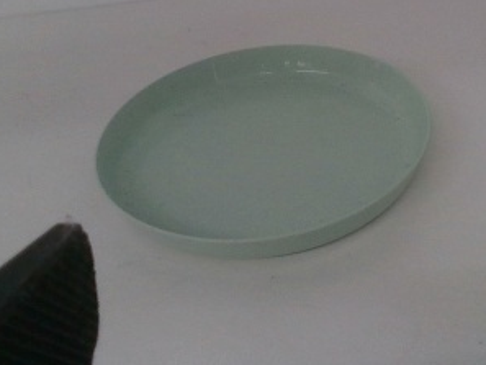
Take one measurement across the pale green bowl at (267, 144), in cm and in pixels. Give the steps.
Actual size ≈ 18.0 cm
Edge pixels: (97, 151), (424, 151)
Size in the image = 424 − 97 = 327 px
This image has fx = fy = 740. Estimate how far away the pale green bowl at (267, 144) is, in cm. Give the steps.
Distance = focal length × actual size ÷ size in the image = 740 × 18.0 ÷ 327 = 40.7 cm
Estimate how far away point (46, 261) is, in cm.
10.1
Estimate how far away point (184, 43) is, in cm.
56.0
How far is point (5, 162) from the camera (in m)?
0.445
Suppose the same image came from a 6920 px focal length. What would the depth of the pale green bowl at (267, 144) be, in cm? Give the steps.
Distance = focal length × actual size ÷ size in the image = 6920 × 18.0 ÷ 327 = 380.9 cm
